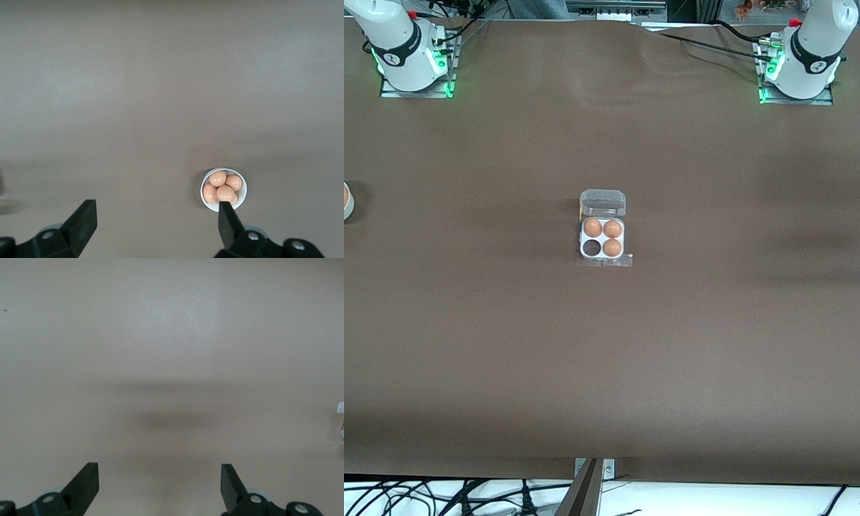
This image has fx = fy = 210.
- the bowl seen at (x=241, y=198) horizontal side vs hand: right
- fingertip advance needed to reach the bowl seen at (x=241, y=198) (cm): 35.4
